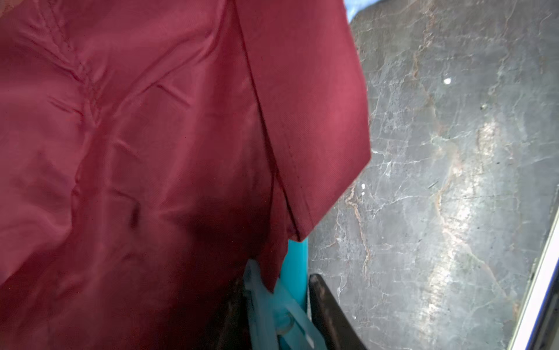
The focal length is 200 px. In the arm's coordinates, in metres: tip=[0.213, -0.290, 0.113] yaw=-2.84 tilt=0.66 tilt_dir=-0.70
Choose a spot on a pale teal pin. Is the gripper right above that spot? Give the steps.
Pale teal pin: pixel (265, 306)
Where the gripper would land: (277, 284)
Gap right in the image ≈ 0.005 m (measured in the arm's xy plane; from this camera angle, the point appears left of the landing spot)
Gap up in the image ≈ 0.003 m
Image right, in the arm's axes = (cos(yaw), sin(yaw)) = (cos(-2.84), sin(-2.84)) = (-0.955, -0.297)
Image up, in the arm's axes = (-sin(yaw), cos(yaw)) = (0.297, -0.955)
Move = gap right · image right + gap up · image up = 0.005 · (-0.955, -0.297) + 0.003 · (0.297, -0.955) = (-0.004, -0.004) m
Target = tip + move = (0.213, -0.290) + (-0.004, -0.004) = (0.209, -0.294) m
Distance to move = √((-0.004)² + (-0.004)²) = 0.006 m
Lined up (within 0.02 m)? 0.006 < 0.02, so yes
